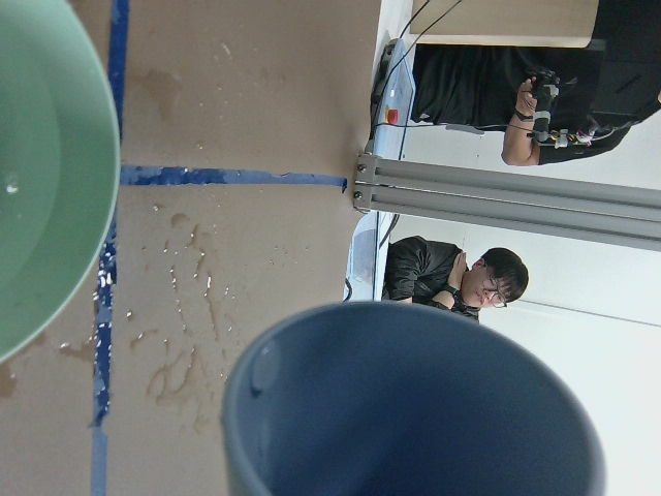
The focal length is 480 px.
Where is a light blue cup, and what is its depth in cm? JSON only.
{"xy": [386, 398], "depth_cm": 14.9}
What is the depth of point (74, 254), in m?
0.166
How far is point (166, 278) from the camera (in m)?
0.279
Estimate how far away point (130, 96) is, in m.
0.229
